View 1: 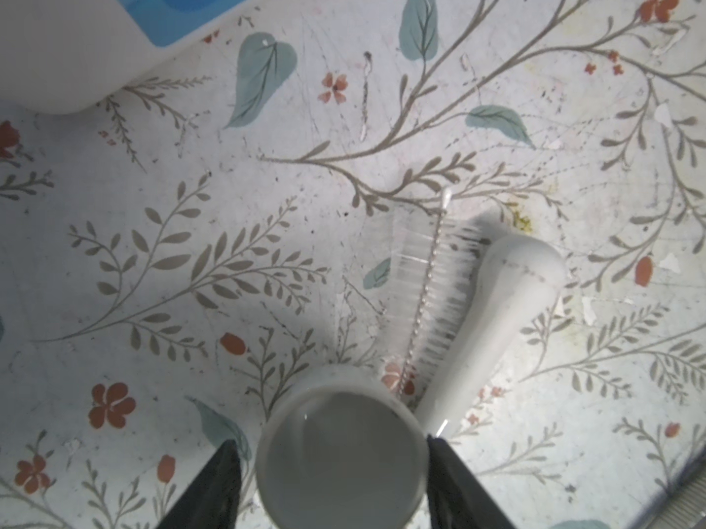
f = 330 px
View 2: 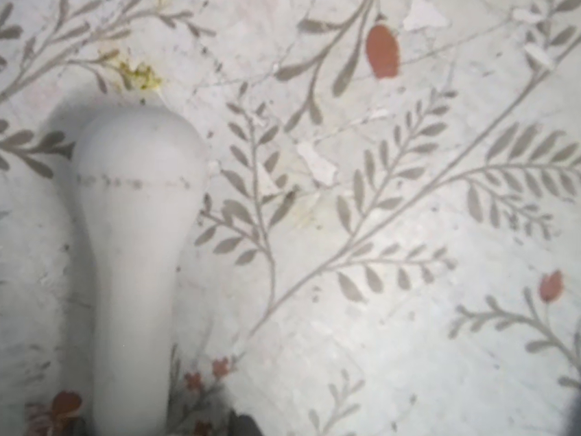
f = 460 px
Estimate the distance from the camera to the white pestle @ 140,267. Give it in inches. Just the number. 3.0
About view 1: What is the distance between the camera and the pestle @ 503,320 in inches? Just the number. 4.4
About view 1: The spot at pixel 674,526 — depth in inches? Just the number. 5.3
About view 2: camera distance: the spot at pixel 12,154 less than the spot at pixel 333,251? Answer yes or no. yes
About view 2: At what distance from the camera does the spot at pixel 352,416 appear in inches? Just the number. 4.4
